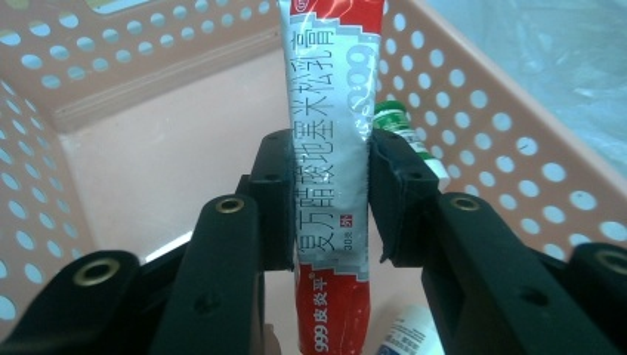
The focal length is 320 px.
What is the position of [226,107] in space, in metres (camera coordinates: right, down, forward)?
(-0.061, -0.049, 0.224)

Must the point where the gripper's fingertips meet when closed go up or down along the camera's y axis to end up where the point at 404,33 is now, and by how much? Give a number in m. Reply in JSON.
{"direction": "up", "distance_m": 0.073}

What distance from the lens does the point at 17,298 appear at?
0.109 m

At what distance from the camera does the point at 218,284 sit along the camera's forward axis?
0.176 feet

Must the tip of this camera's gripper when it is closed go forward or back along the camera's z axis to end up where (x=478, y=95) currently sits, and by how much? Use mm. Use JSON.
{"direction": "forward", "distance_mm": 42}

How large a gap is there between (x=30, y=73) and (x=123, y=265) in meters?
0.199

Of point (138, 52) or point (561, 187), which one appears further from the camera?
point (138, 52)

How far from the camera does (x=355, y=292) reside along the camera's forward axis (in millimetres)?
95

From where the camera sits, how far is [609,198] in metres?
0.121

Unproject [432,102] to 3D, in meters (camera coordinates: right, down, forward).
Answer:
(0.065, -0.041, 0.176)

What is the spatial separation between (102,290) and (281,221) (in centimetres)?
3.9

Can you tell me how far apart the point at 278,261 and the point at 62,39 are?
199mm

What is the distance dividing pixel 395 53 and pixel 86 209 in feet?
0.659

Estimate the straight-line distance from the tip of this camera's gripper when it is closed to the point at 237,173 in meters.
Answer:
0.108

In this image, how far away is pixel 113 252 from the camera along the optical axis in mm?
64

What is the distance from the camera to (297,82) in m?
0.091

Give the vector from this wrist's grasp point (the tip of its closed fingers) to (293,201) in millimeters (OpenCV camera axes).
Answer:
(-10, 11, -19)

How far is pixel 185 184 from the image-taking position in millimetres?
197

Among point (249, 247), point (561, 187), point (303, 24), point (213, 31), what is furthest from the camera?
point (213, 31)

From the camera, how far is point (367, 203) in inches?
3.87

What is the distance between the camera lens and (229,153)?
0.208 m

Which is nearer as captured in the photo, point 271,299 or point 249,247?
point 249,247

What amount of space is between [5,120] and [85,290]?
16.3 centimetres

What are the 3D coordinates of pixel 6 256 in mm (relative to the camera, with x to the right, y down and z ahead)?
(-111, 28, 115)

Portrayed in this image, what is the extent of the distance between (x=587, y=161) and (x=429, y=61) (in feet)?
0.271

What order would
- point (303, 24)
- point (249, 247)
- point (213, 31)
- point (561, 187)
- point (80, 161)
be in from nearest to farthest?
point (249, 247) → point (303, 24) → point (561, 187) → point (80, 161) → point (213, 31)
